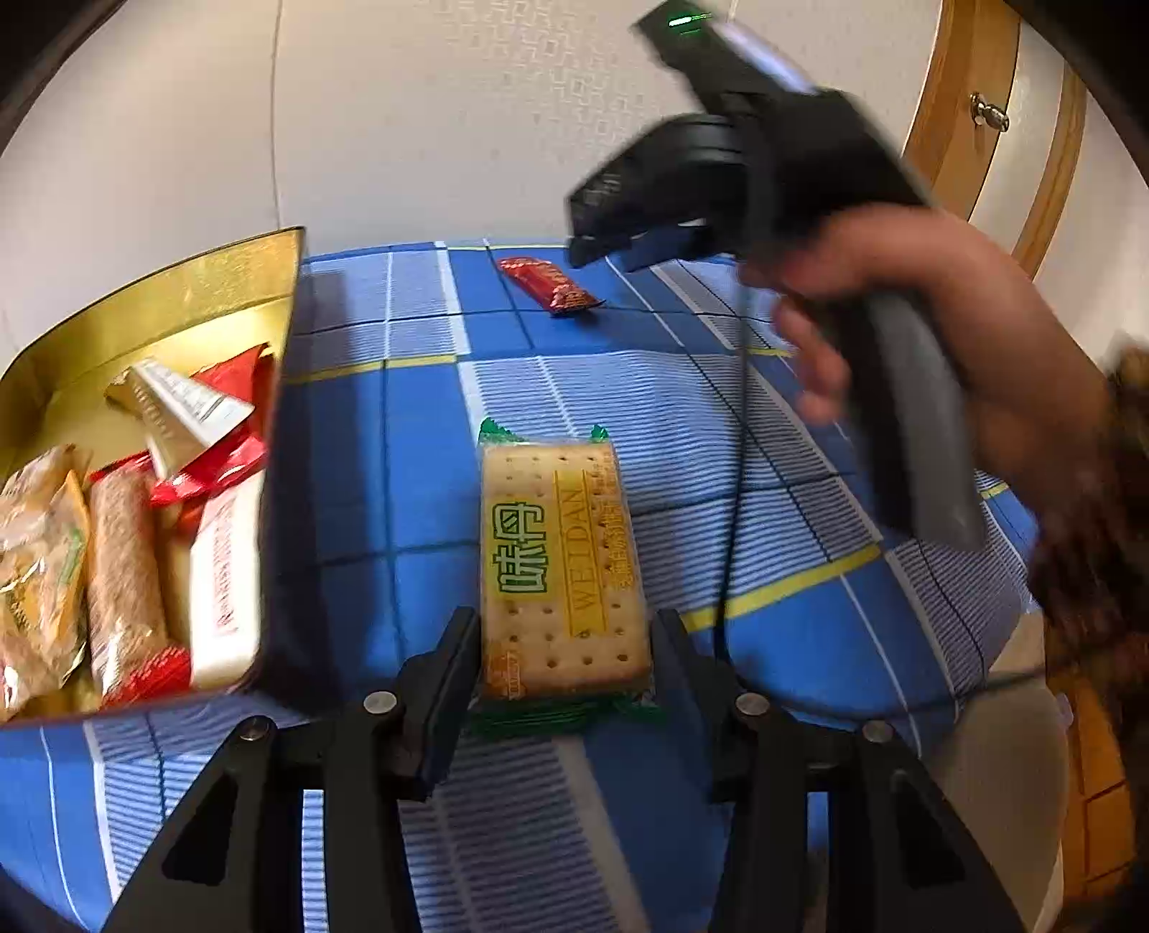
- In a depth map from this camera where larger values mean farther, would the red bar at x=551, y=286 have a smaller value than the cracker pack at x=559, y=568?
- No
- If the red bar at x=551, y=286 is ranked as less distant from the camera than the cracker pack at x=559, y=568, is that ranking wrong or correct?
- Wrong
